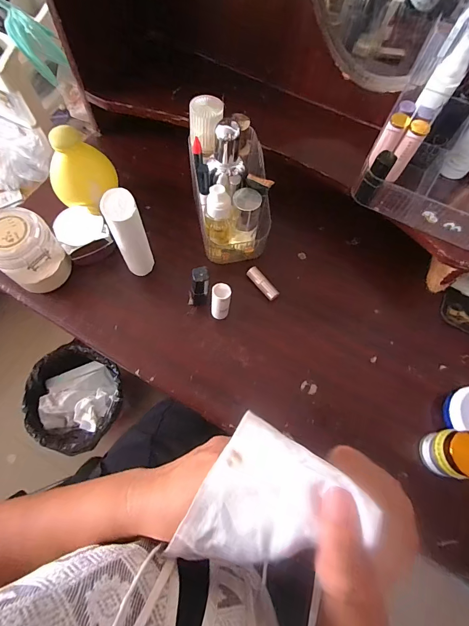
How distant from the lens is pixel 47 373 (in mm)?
855

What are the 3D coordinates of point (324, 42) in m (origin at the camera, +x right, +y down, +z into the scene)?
(0.122, -0.368, 0.433)

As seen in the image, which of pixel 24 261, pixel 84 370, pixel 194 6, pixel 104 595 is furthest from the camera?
pixel 84 370

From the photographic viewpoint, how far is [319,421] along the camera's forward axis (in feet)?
1.40

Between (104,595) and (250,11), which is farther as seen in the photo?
(250,11)

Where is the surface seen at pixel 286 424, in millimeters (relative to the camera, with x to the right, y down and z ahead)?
(62, 134, 422)

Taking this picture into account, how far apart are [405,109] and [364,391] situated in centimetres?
34.7

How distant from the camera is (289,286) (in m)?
0.48

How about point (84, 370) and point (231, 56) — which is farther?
point (84, 370)

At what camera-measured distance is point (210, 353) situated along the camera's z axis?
17.32 inches

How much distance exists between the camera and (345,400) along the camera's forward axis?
435 millimetres

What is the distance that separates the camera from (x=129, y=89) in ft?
1.55

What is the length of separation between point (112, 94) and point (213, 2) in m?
0.19

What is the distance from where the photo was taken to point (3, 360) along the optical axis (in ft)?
3.68

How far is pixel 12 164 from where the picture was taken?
67.1 centimetres

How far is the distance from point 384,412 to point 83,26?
63.4 centimetres

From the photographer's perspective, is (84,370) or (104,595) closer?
(104,595)

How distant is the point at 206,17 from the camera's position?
0.43 metres

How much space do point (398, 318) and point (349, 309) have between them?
69 millimetres

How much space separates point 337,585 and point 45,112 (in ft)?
2.70

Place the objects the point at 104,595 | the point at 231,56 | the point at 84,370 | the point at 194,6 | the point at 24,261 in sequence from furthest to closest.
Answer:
the point at 84,370
the point at 231,56
the point at 194,6
the point at 24,261
the point at 104,595

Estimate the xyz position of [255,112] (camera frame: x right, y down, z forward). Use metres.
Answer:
(0.033, -0.322, 0.514)

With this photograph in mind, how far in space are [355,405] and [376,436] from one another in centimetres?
4.1
